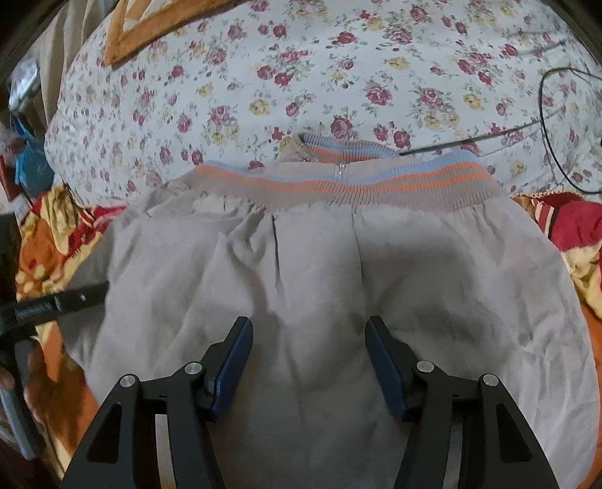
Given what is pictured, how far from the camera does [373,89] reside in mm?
214

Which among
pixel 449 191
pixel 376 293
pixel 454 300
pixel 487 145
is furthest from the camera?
pixel 487 145

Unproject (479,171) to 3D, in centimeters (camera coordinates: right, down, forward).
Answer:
(14.8, -6.4, 15.1)

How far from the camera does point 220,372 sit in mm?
72

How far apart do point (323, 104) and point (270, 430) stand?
282 millimetres

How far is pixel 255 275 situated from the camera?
142 mm

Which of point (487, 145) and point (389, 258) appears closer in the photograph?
point (389, 258)

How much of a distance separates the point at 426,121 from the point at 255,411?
0.945 ft

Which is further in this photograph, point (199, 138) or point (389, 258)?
point (199, 138)

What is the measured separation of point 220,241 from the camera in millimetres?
161

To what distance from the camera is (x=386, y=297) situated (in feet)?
0.395

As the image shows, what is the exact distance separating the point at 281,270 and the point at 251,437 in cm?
9.5

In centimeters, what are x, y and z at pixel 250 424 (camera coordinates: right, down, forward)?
(-2.2, 7.7, 7.9)

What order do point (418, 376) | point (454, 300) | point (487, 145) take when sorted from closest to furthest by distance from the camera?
point (418, 376)
point (454, 300)
point (487, 145)

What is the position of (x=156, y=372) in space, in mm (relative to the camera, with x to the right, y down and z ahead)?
(-83, 71, 102)

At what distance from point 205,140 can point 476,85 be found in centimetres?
35.0

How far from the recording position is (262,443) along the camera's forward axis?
73 millimetres

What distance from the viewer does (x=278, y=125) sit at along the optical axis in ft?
0.811

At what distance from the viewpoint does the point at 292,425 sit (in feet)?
0.259

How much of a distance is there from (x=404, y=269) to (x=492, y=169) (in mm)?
214

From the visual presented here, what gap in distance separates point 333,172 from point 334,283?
13.6cm

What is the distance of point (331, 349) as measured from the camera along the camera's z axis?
10.3 centimetres

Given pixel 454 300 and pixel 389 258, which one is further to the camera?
pixel 389 258
